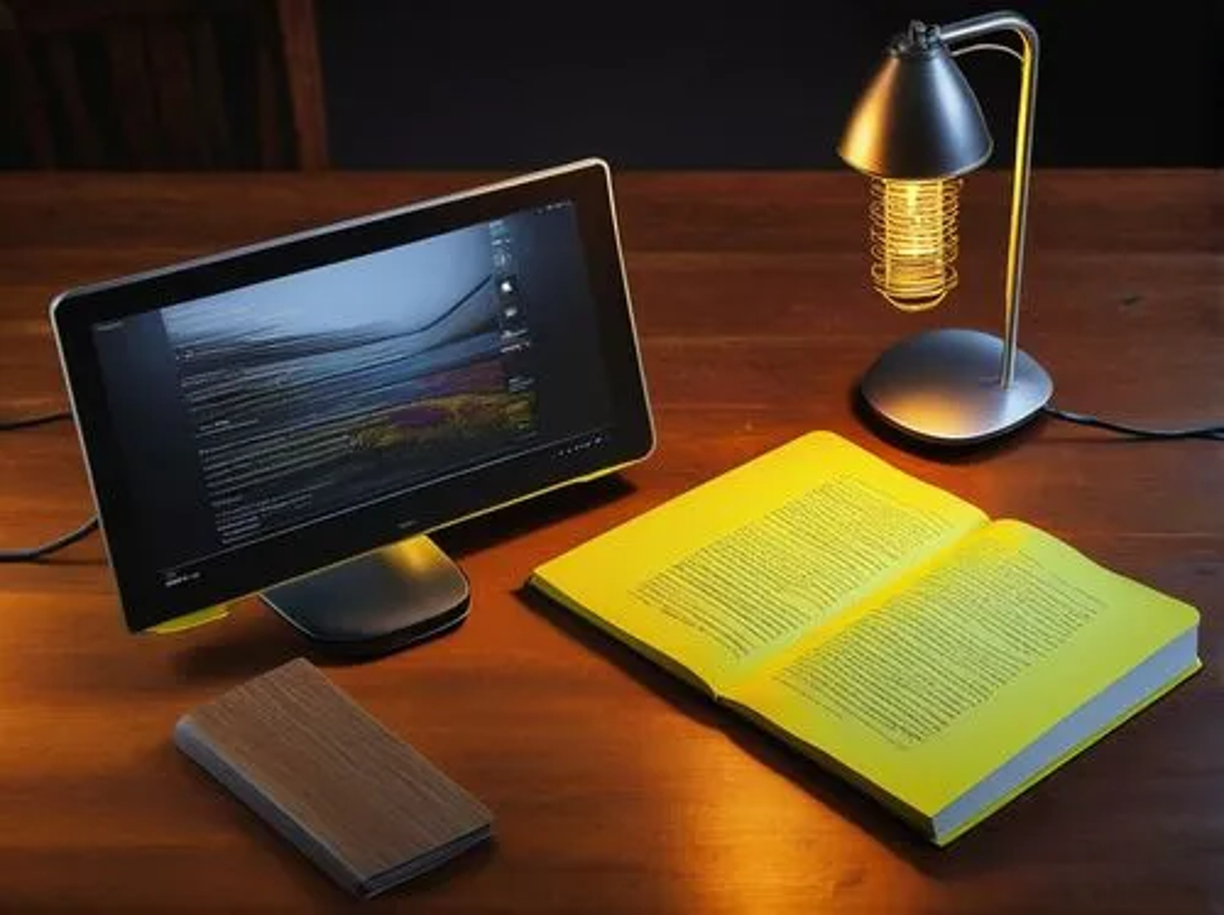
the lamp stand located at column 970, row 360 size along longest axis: 0.23 metres
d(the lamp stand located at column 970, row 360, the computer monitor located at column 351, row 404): 0.36 metres
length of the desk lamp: 0.22 metres
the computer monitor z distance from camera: 1.58 metres
